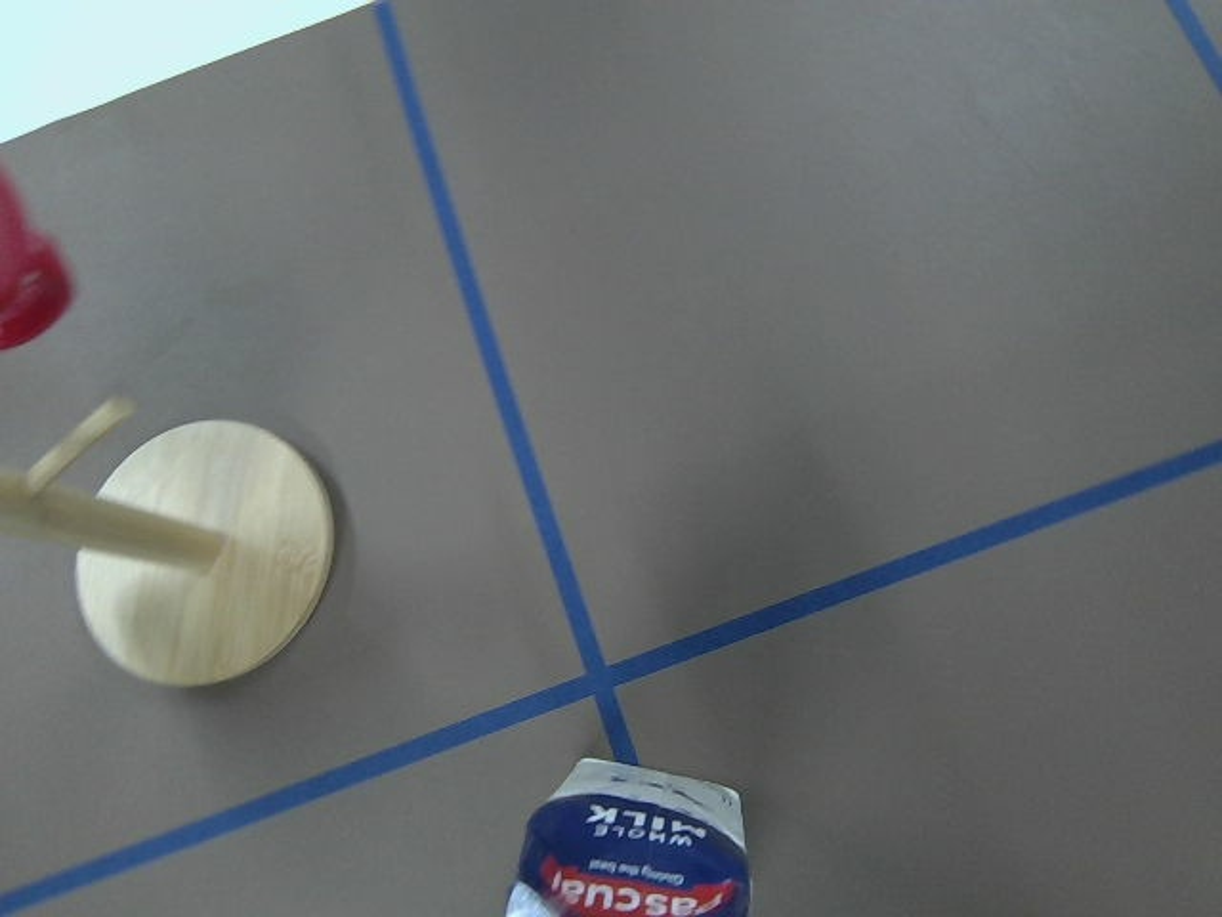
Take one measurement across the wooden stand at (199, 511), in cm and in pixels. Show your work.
Physical span ≈ 12.6 cm
Edges: (82, 610), (282, 441)
Span in pixels = √((282 − 82)² + (610 − 441)²) = 262 px
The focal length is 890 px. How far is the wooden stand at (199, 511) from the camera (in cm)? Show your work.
Distance from the camera = focal length × physical span ÷ span in pixels = 890 × 12.6 ÷ 262 = 42.8 cm
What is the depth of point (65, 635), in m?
0.44
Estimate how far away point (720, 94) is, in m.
0.48
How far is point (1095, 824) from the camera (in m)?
0.38
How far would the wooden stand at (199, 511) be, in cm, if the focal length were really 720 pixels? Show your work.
Distance from the camera = focal length × physical span ÷ span in pixels = 720 × 12.6 ÷ 262 = 34.6 cm
